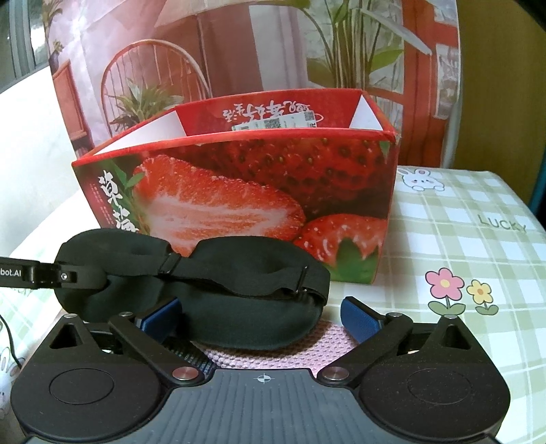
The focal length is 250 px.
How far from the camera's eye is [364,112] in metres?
0.236

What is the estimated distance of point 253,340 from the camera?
12.4cm

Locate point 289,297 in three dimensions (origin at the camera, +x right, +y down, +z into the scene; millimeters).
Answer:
(15, 31, 133)

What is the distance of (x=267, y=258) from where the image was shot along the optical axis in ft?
0.507

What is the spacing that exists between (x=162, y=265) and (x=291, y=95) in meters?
0.290

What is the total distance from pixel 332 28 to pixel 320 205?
400mm

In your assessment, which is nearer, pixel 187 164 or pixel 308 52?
pixel 187 164

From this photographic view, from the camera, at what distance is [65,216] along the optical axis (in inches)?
16.20

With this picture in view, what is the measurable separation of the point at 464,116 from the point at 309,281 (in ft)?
1.558

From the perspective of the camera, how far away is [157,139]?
337 mm

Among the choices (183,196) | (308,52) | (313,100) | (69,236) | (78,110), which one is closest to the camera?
(183,196)

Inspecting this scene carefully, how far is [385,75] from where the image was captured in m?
0.356

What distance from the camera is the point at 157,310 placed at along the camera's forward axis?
0.346ft

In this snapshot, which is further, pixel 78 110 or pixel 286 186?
pixel 78 110

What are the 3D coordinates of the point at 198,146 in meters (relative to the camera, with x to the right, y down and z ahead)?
(-0.042, -0.063, 0.161)

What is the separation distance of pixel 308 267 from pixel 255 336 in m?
0.049

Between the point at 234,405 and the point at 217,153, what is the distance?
149 millimetres

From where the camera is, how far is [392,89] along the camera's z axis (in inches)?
14.46

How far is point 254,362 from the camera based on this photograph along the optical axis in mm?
123

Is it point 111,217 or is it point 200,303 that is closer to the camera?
point 200,303

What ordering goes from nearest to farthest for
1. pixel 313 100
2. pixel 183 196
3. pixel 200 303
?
1. pixel 200 303
2. pixel 183 196
3. pixel 313 100

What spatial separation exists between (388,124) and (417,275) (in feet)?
0.439

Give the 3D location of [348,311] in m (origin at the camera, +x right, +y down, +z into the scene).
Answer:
(0.043, 0.036, 0.117)
